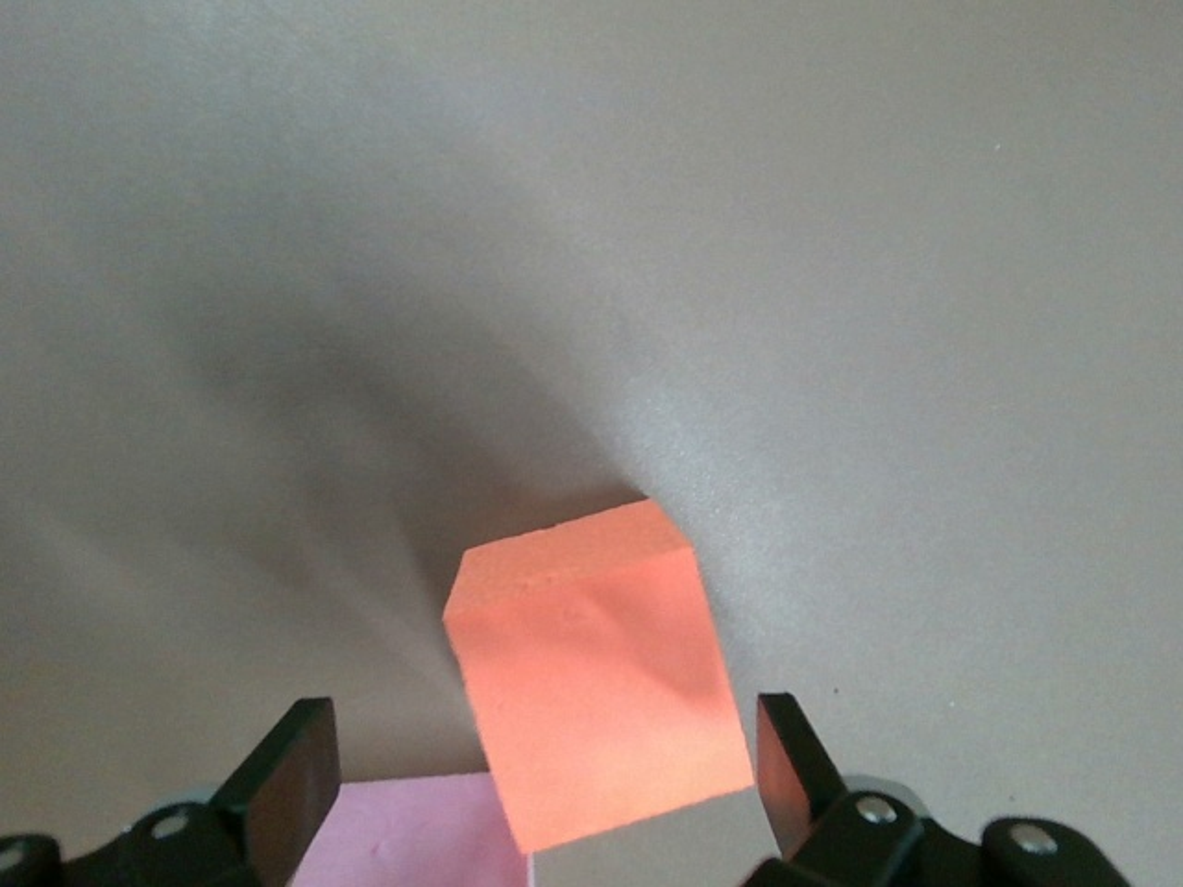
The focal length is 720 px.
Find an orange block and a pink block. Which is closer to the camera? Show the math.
Orange block: at (581, 629), depth ~ 16.0 cm
Pink block: at (400, 832), depth ~ 21.8 cm
Depths: 16.0 < 21.8
Answer: orange block
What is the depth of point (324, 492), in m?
0.212
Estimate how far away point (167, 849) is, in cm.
9.7
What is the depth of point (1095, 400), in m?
0.226
